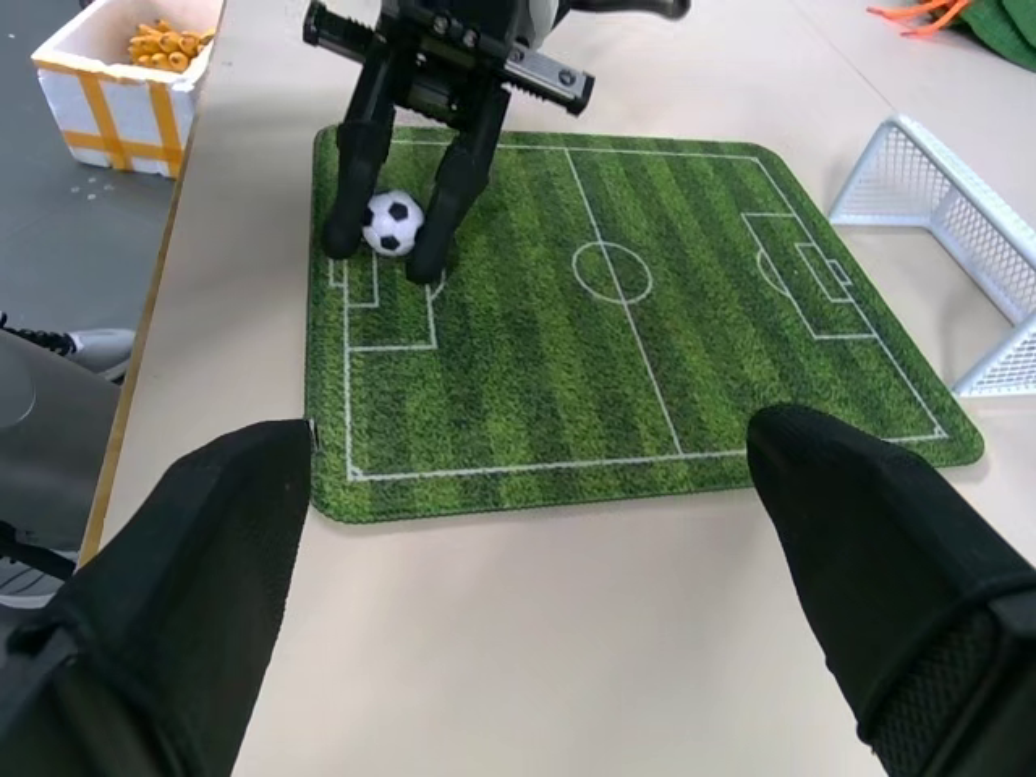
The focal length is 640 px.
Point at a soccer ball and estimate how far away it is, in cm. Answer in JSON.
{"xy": [394, 224], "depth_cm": 23.0}
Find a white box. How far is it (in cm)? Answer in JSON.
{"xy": [125, 57], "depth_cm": 131.0}
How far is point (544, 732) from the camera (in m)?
0.154
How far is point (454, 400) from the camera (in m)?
0.210
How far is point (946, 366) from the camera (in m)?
0.260
